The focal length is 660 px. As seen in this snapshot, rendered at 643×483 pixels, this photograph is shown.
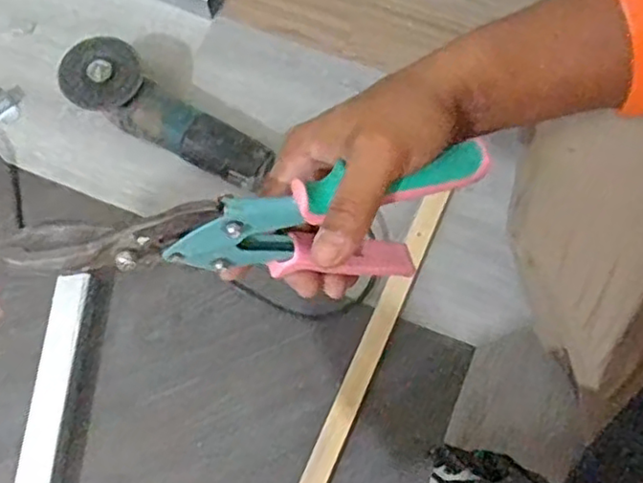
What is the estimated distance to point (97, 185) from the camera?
0.813 m

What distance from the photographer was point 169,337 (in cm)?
74.2

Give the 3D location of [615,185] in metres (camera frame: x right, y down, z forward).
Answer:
(0.181, -0.035, 0.407)

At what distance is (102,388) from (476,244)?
46.5 centimetres

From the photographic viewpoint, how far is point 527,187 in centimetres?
43.5

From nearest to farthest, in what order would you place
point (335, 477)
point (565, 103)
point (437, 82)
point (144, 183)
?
point (437, 82) → point (565, 103) → point (335, 477) → point (144, 183)

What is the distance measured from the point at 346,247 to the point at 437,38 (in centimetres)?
63.4

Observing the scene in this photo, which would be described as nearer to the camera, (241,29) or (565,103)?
(565,103)

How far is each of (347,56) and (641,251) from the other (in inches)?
21.60

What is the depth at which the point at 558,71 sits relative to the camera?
35.1 centimetres

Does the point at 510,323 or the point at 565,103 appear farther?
the point at 510,323

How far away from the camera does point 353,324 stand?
0.751 meters

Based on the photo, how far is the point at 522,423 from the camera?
2.374 ft

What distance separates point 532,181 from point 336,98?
456 millimetres

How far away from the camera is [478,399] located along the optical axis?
29.19 inches

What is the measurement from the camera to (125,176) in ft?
2.671

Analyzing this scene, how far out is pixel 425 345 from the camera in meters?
0.756

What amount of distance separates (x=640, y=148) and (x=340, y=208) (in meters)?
0.203

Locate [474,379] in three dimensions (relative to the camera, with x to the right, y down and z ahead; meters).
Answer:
(0.173, 0.157, 0.747)

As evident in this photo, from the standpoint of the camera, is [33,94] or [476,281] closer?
[476,281]

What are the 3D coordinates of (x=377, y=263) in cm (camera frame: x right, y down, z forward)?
(3.5, 1.4, 41.4)

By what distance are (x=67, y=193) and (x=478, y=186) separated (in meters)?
0.513

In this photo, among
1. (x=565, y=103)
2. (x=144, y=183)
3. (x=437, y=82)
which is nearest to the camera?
(x=437, y=82)
